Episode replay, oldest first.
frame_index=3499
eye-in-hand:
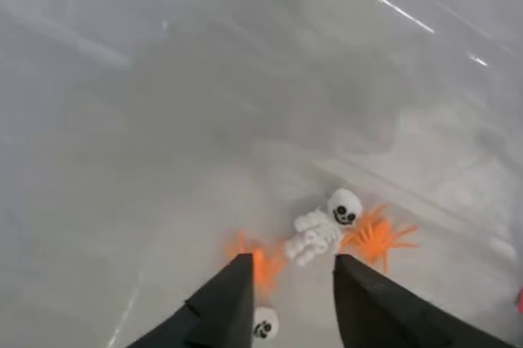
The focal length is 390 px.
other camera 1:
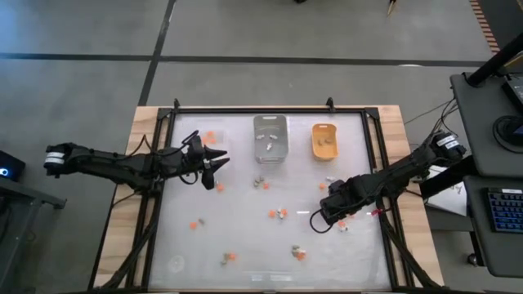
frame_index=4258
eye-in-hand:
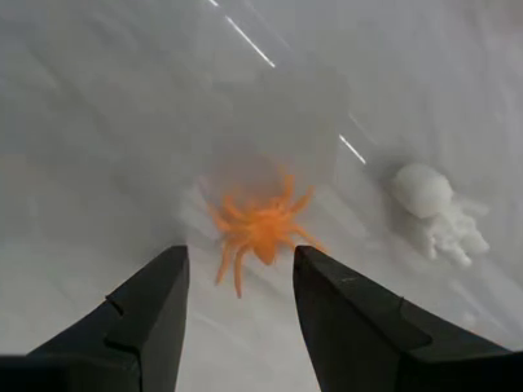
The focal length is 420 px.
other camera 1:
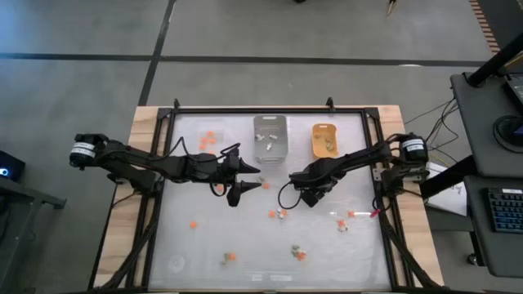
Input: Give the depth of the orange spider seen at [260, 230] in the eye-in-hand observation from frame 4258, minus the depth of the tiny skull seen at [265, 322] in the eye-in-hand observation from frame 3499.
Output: -5.8 cm.
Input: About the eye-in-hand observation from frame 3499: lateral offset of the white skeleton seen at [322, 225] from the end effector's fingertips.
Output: Right by 1.2 cm.
